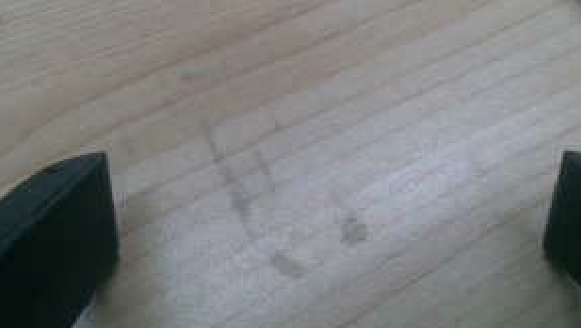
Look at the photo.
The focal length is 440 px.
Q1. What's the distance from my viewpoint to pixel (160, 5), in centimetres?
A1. 12.8 cm

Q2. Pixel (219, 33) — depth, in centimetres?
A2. 12.5 cm

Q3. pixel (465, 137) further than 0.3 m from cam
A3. no

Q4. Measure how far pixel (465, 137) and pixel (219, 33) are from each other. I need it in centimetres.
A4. 7.3 cm

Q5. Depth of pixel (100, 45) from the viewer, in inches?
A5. 4.8 in

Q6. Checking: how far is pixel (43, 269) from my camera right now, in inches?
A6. 2.5 in

